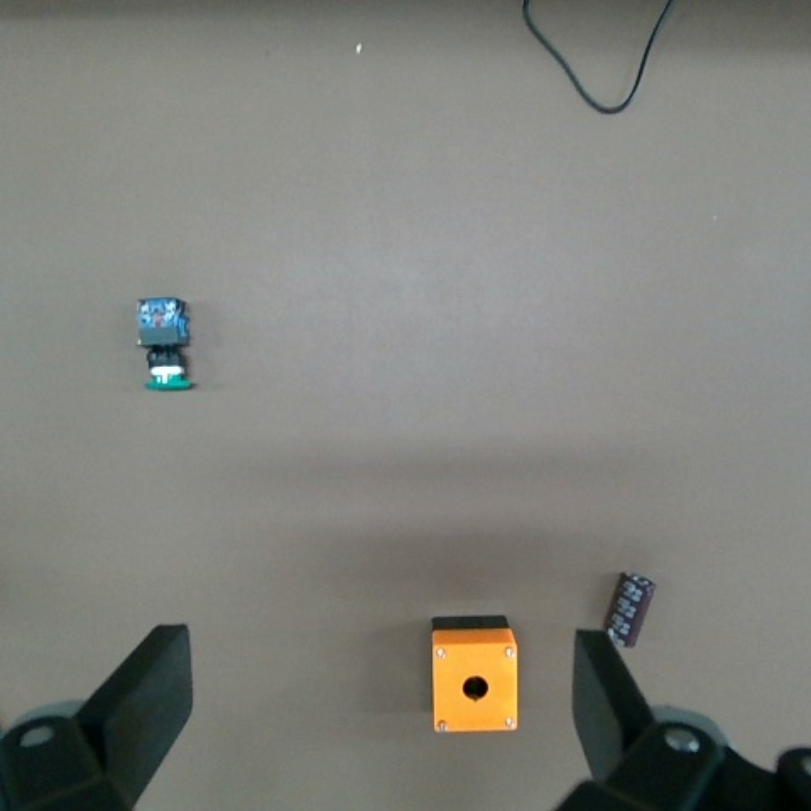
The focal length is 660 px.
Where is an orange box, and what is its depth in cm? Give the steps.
Pixel: (473, 649)
Endpoints: (475, 617), (475, 730)
Apparent size = 730 - 617 = 113 px
Actual size ≈ 9.5 cm
Distance = focal length · actual size / apparent size = 660 · 9.5 / 113 = 55.5 cm
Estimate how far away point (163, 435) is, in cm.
59.8
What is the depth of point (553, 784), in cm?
63.4
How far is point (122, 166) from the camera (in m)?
0.58
